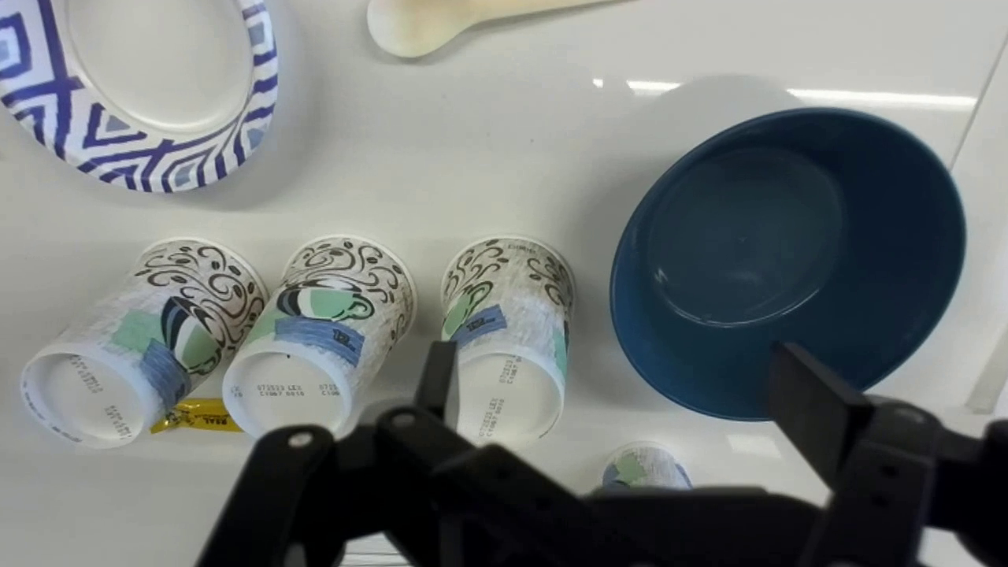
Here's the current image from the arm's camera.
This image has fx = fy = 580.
[request] Please work out how wide the paper cup at x=138, y=351 is. I need it in cm. Leave out the unit.
[reply] 6.5
[request] Identify whichever of the paper cup at x=138, y=351 and the yellow packet lies farther from the camera.
[reply] yellow packet
[request] If I drew a straight line from the yellow packet at x=201, y=412 to the paper cup at x=138, y=351, how long would it be? I need it in cm. Leave out the unit.
[reply] 15.0
